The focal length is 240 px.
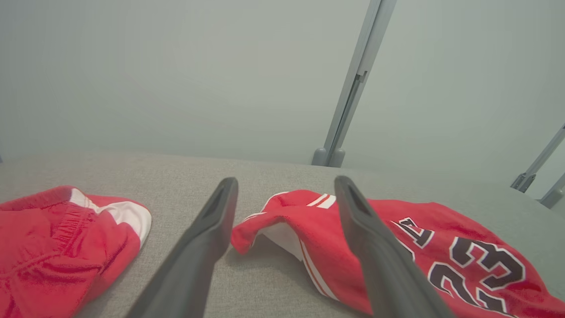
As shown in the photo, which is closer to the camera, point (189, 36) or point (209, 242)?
point (209, 242)

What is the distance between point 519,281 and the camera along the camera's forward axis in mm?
233

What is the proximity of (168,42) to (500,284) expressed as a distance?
708 mm

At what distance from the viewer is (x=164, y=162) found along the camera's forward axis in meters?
0.39

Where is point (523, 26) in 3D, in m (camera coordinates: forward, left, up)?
(0.679, -0.736, 0.407)

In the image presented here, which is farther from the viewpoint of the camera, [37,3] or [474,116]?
[474,116]

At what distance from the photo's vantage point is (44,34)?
1.661 feet

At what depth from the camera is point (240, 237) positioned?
0.754 ft

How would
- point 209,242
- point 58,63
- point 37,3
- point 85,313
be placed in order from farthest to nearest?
1. point 58,63
2. point 37,3
3. point 85,313
4. point 209,242

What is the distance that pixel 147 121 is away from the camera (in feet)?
2.17

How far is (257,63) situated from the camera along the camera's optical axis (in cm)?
62.8

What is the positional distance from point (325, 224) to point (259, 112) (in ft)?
1.72

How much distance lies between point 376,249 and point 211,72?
2.086 ft

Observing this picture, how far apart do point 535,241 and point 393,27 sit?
0.57 meters

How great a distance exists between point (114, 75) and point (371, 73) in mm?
680

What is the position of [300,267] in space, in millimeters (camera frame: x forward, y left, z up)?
(255, -19, -112)

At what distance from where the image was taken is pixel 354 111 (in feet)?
2.53

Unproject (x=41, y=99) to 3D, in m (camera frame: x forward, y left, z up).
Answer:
(0.581, 0.584, 0.144)

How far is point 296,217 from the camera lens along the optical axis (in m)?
0.22

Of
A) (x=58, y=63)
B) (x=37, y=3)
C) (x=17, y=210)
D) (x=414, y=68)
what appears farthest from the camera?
(x=414, y=68)

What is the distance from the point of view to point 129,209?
26.5 cm

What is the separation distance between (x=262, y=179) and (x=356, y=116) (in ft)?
1.70
